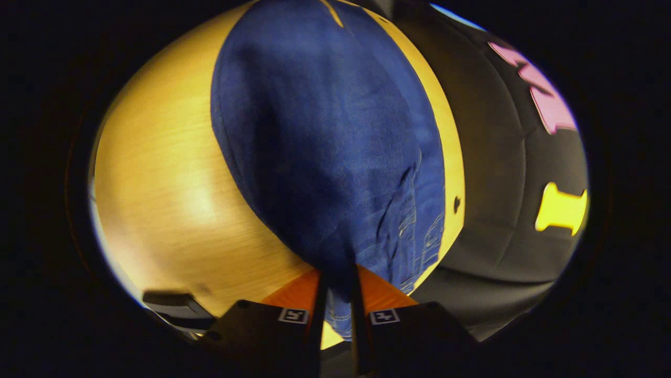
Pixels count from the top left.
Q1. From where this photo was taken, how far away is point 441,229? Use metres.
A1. Roughly 0.294 metres.

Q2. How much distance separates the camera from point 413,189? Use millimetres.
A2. Roughly 203 millimetres.

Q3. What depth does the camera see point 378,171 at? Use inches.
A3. Roughly 6.3 inches.

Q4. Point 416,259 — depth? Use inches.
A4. Roughly 9.2 inches.

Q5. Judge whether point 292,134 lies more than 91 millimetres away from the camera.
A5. Yes.

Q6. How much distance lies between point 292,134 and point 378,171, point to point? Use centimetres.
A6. Roughly 9.1 centimetres.

